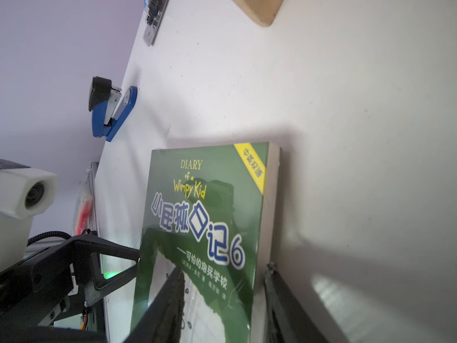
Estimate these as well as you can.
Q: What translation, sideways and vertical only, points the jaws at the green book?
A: 0.3 inches left; 0.4 inches up
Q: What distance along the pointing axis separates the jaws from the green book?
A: 1.1 inches
